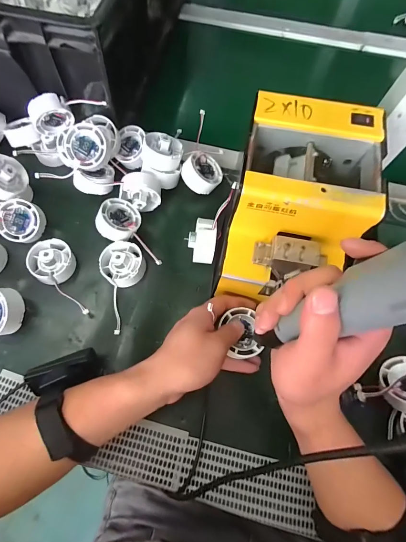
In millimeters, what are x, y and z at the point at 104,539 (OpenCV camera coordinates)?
(-145, 393, 419)

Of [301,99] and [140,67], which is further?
[140,67]

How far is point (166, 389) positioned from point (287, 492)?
0.146 meters

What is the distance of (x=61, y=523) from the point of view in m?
0.857

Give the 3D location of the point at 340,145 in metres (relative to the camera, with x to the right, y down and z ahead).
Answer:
(0.133, -0.124, 0.312)

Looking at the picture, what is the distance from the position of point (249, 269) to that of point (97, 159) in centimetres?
23.9

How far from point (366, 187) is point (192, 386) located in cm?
25.0

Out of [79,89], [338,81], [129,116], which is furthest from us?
[338,81]

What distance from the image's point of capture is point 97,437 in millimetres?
258

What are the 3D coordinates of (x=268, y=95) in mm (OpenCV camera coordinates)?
(63, -173, 306)

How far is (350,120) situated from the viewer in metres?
0.300

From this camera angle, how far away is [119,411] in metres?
0.254

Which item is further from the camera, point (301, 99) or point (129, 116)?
point (129, 116)

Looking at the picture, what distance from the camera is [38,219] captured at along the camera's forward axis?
36.9 centimetres

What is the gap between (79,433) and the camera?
0.249 meters

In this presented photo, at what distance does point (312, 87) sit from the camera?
3.363ft

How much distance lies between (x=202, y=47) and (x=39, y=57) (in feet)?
2.643

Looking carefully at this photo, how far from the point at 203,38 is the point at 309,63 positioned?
34.7 cm

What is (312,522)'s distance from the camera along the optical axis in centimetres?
26.6

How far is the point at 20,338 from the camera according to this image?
34.4 centimetres

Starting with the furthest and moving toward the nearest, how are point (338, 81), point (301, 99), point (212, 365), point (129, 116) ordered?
1. point (338, 81)
2. point (129, 116)
3. point (301, 99)
4. point (212, 365)

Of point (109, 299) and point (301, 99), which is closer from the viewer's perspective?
point (301, 99)

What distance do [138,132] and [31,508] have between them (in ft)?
3.634
